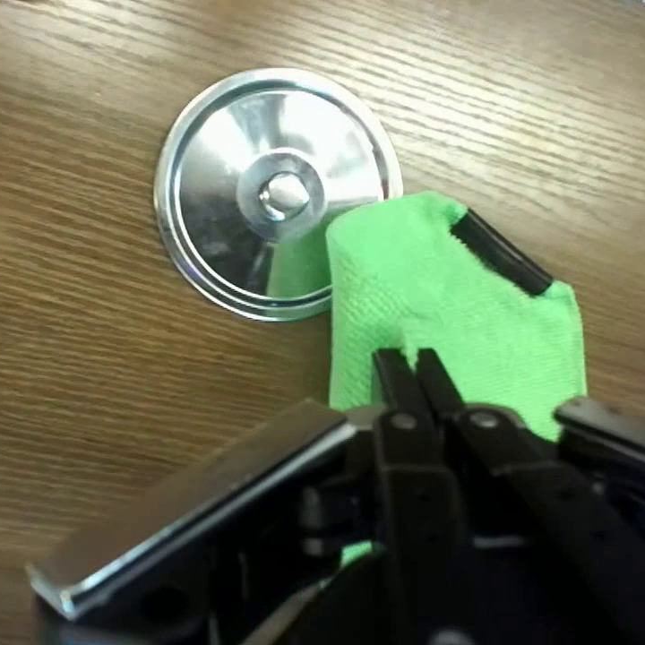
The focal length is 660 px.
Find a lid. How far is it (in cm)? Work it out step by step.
Location: (213, 206)
Edge pixels: (201, 293), (335, 83)
Size in the image = sqrt((335 - 201)^2 + (293 - 83)^2) = 249 px
Real size: about 10.3 cm
Depth = focal length * real size / size in the image = 660 * 10.3 / 249 = 27.3 cm
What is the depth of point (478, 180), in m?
0.291
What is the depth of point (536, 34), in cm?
29.0
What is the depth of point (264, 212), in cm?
27.4
